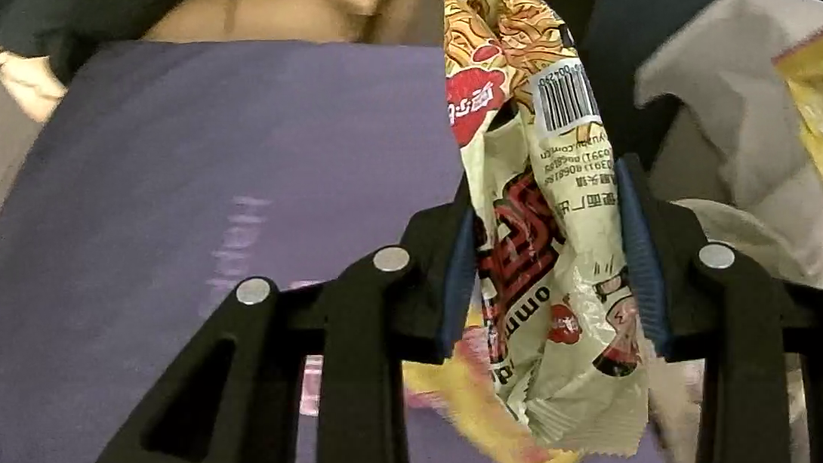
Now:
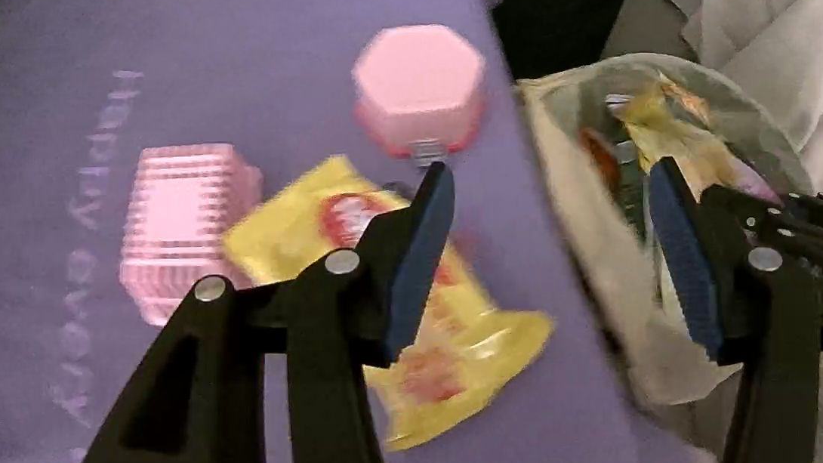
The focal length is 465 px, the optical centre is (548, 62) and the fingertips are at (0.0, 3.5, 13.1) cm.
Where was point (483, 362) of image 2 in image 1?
[565, 426]
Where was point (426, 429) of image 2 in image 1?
out of view
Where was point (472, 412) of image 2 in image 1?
out of view
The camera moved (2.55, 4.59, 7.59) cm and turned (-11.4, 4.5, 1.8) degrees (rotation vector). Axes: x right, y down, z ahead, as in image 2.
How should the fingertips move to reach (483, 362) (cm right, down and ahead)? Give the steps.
Match in image 1: (565, 426)
Lens distortion: too large to triangulate
Depth ≈ 13.9 cm
Right of the camera ≈ -2.3 cm
Down from the camera ≈ 10.7 cm
Offset = (right, down, depth) - fingertips = (-2.3, 10.7, 13.9) - (0.0, 3.5, 13.1) = (-2.3, 7.2, 0.8) cm
Between the fingers? no
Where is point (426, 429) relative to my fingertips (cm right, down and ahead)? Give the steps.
Match in image 1: out of view, so can't triangulate
Depth ≈ 12.2 cm
Right of the camera ≈ -4.3 cm
Down from the camera ≈ 13.0 cm
Offset = (right, down, depth) - fingertips = (-4.3, 13.0, 12.2) - (0.0, 3.5, 13.1) = (-4.3, 9.5, -0.9) cm
Between the fingers? no
